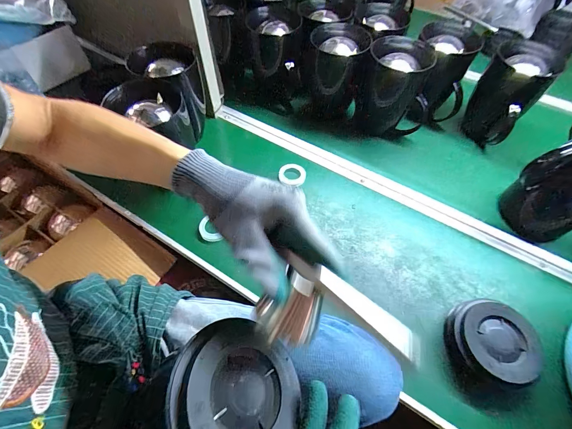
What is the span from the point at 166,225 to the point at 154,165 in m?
0.298

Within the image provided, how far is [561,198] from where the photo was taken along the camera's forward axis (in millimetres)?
524

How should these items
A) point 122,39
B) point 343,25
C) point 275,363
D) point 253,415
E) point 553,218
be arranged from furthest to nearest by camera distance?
point 122,39, point 343,25, point 553,218, point 275,363, point 253,415

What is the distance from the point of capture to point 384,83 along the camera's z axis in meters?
0.651

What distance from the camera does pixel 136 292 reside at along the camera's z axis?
44.0 centimetres

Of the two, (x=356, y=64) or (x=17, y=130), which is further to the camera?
(x=356, y=64)

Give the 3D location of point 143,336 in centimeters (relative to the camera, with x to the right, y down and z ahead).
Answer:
(-18.5, 15.8, 37.7)

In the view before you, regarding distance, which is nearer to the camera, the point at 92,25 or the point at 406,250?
the point at 406,250

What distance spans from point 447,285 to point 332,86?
52.4 cm

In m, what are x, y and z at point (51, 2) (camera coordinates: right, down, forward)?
(-0.545, -0.492, 0.675)

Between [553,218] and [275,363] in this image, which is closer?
[275,363]

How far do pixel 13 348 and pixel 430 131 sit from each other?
812 millimetres

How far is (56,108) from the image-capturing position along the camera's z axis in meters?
0.307

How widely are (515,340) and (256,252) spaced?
0.438 m

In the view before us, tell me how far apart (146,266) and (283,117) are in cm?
54.2

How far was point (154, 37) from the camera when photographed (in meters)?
0.708

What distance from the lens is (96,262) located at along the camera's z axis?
58.6 centimetres

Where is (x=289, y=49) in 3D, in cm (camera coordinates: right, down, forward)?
(0.8, -39.5, 69.3)

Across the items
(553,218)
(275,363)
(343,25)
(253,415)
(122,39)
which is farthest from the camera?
(122,39)

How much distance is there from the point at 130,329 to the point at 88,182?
399mm

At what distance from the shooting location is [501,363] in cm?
41.3

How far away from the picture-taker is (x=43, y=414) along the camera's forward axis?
243 millimetres

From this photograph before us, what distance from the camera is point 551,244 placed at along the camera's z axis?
1.906ft
